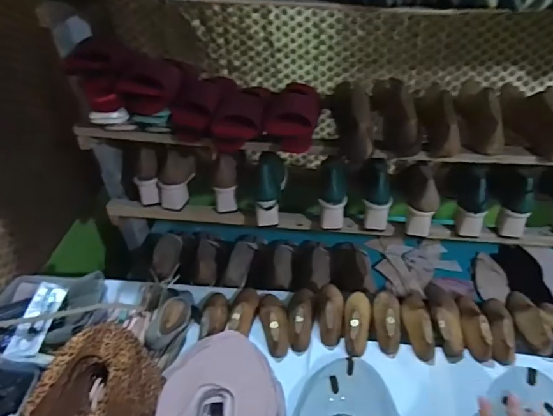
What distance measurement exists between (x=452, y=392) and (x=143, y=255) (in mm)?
818

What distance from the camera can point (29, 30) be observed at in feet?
3.034

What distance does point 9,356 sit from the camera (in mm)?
764

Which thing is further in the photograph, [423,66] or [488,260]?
[488,260]

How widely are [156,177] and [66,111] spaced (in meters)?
0.328

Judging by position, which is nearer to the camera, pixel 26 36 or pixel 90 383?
pixel 90 383

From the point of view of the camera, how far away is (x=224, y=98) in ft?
2.523

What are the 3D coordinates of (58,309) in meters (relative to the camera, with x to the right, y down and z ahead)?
(-0.411, 0.191, 0.851)

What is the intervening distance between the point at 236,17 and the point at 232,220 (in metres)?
0.483

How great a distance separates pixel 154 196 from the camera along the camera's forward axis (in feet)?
3.199

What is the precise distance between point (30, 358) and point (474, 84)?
1.079m

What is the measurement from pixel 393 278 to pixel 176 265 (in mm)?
555

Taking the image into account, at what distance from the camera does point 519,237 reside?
0.857 meters

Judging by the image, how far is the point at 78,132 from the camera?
0.859m

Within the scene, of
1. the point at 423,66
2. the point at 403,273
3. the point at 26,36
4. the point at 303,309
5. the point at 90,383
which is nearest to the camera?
the point at 90,383

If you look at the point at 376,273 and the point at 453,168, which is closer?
the point at 453,168

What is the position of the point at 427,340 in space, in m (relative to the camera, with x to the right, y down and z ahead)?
(0.271, 0.236, 0.775)

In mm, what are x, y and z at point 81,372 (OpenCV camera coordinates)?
(-311, 263, 724)

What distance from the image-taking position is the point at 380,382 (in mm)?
723

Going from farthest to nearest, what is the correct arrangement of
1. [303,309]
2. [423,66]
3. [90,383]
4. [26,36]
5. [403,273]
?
[403,273] > [423,66] > [26,36] > [303,309] > [90,383]

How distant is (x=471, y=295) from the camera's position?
3.475ft

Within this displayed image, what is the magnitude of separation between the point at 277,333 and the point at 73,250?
744 millimetres

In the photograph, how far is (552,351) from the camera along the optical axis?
0.757 metres
